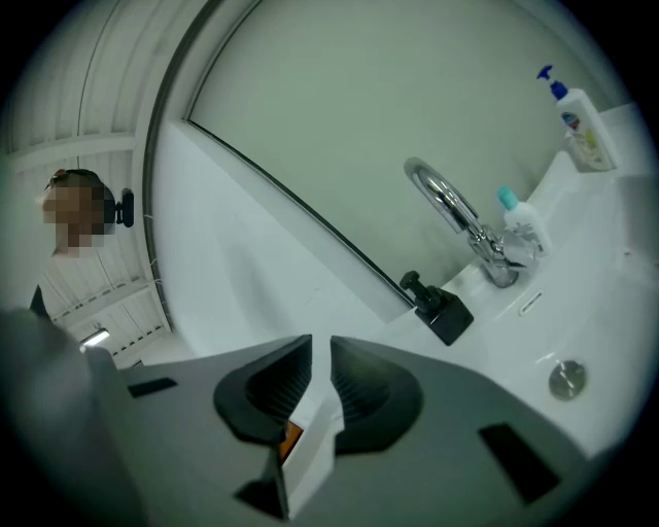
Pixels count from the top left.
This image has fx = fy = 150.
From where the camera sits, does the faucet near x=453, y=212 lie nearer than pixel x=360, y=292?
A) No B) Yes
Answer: B)
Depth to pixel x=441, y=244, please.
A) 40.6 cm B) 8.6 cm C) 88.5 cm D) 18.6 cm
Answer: A)
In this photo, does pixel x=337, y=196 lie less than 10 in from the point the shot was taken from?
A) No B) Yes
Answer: A)
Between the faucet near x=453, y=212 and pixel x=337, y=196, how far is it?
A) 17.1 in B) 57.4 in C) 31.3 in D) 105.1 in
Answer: A)
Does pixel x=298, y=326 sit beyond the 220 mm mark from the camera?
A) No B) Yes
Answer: B)
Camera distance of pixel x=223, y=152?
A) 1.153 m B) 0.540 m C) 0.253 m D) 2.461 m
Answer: B)
